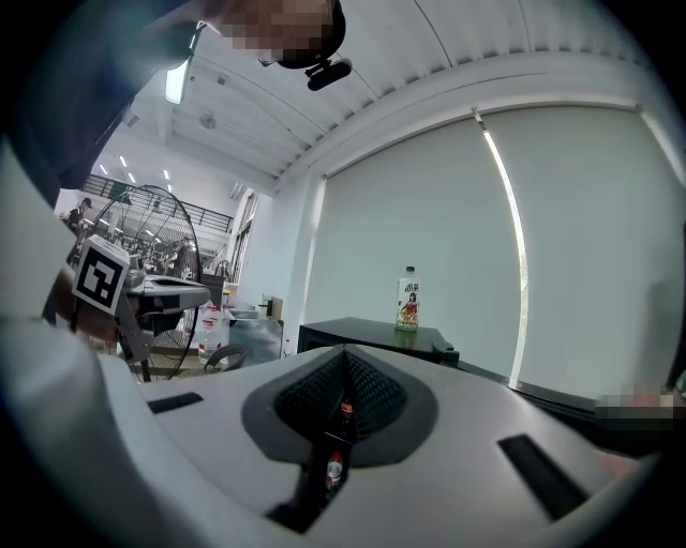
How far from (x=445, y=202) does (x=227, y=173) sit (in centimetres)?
337.0

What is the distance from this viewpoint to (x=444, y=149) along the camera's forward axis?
1104 mm

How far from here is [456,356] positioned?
0.817ft

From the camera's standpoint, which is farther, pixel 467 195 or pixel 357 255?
pixel 357 255

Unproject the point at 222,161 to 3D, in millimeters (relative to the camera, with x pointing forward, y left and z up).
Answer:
(2226, 2161, 1940)

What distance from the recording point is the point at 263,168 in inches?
105.23

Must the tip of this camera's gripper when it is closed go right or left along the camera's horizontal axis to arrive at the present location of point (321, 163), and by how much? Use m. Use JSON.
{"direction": "left", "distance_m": 0.285}

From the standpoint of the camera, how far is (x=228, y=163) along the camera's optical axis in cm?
231.6

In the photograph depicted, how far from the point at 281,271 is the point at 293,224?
65.6cm

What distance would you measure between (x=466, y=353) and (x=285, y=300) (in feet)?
5.820

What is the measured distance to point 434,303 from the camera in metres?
1.017

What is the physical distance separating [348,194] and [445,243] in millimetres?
1254

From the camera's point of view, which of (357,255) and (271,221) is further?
(271,221)

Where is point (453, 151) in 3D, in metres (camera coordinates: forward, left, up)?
(1.044, -0.969, 1.001)

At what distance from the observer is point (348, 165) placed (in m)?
1.939

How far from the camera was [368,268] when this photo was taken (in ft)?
4.765

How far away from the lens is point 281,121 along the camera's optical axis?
5.394 ft

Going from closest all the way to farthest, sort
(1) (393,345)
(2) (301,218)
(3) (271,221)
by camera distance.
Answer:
(1) (393,345) < (2) (301,218) < (3) (271,221)

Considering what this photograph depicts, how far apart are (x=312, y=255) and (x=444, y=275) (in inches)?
59.78

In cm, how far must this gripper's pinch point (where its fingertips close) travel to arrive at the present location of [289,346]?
188.5

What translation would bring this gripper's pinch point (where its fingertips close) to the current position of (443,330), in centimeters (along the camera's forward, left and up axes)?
(83.2, -68.9, -36.8)

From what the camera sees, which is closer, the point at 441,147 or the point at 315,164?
the point at 441,147

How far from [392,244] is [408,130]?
1220mm

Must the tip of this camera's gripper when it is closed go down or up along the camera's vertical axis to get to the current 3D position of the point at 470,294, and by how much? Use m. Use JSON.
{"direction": "down", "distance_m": 0.123}

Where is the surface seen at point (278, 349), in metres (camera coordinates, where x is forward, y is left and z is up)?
(1.576, 0.684, -0.890)

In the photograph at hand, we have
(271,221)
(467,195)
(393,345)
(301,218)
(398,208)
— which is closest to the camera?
(393,345)

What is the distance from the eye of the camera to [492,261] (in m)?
0.803
